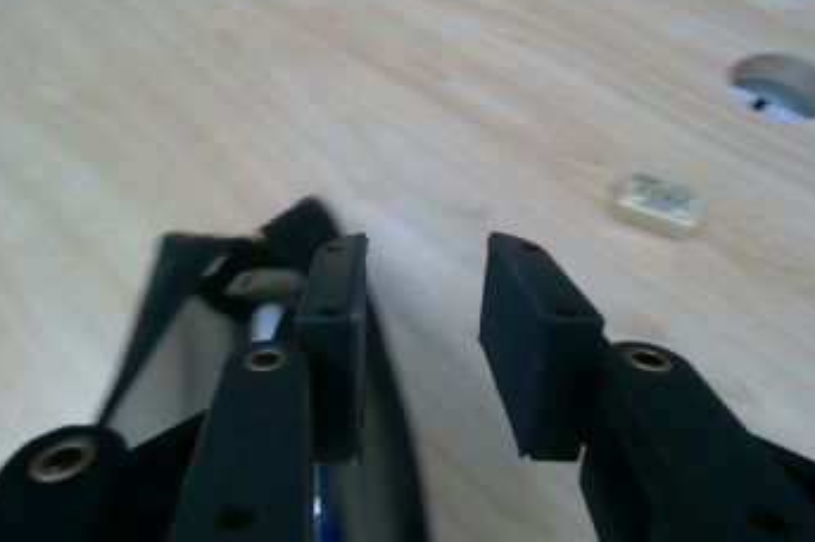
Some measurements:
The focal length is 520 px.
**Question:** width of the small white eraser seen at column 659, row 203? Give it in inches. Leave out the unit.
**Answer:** 0.9

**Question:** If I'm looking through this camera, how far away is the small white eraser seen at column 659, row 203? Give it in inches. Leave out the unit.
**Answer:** 9.0

